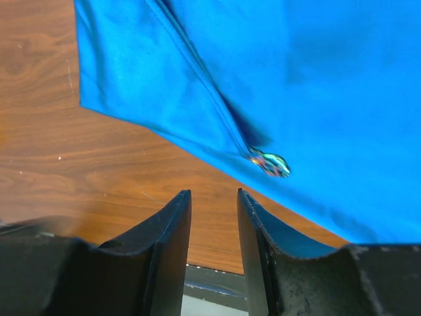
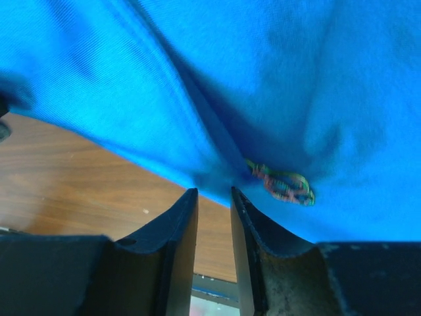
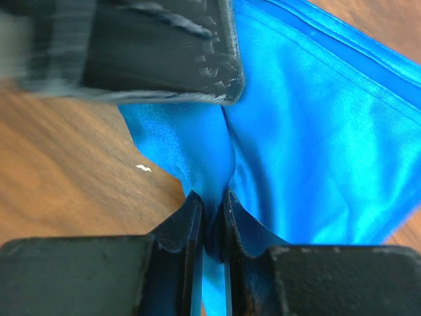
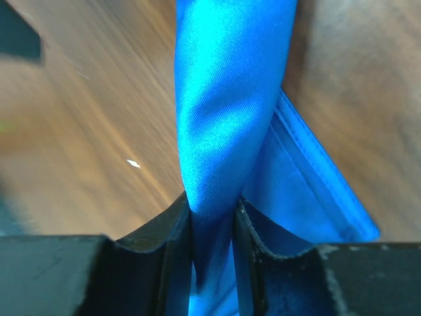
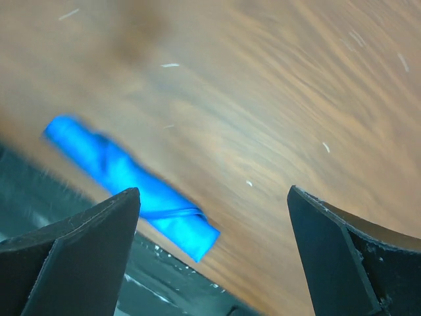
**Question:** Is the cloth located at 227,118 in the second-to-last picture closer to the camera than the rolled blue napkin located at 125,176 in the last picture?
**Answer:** Yes.

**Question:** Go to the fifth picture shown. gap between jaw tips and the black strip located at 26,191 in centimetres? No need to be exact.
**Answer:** 34

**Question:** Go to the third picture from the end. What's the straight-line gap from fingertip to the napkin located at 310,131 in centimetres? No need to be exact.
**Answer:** 7

